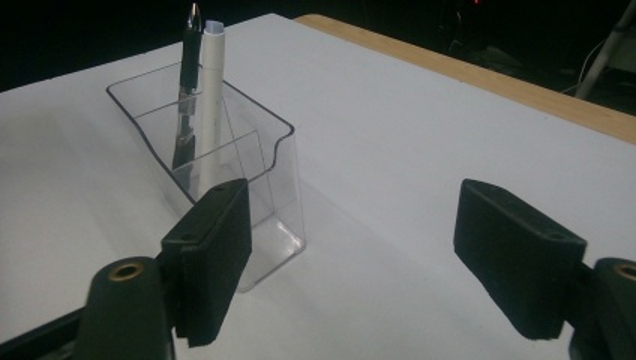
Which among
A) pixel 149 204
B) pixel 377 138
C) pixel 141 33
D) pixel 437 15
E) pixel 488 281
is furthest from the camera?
pixel 437 15

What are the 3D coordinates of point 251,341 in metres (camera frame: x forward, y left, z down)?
(0.189, 0.039, 0.094)

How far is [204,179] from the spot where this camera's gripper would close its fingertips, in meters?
0.112

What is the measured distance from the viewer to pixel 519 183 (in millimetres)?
275

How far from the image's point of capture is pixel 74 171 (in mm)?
306

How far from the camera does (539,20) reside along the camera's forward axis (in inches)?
61.53

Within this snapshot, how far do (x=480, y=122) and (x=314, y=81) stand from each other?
20.3 cm

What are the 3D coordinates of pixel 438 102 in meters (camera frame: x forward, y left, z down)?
(0.372, -0.138, -0.088)

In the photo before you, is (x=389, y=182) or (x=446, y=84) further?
(x=446, y=84)

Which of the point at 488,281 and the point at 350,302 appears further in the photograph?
the point at 350,302

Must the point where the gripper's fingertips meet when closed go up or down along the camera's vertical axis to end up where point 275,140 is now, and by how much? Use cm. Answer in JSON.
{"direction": "up", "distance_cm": 2.9}

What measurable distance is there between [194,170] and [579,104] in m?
0.451

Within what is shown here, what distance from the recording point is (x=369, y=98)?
1.262 feet

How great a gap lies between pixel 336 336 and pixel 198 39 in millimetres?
209

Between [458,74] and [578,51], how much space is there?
1.477 metres

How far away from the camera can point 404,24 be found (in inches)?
59.85

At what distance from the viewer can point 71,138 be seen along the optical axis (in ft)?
1.130

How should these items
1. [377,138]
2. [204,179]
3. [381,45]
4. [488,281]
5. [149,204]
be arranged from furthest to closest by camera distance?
[381,45] > [377,138] > [149,204] > [204,179] > [488,281]

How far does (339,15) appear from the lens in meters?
1.469

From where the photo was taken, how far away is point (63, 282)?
22.1 cm

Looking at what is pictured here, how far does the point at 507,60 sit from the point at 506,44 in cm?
18.9

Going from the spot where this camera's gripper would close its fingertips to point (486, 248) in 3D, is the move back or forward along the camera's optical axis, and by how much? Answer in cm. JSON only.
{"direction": "back", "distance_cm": 3.1}

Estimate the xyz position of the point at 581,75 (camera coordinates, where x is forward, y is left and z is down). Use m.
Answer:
(1.495, -1.216, -0.481)

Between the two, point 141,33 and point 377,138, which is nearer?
point 377,138

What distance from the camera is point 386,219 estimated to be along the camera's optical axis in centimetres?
25.1

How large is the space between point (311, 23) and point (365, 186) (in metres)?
0.470

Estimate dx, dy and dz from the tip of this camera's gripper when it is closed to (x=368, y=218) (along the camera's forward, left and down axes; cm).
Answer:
(14.1, -3.0, 2.3)
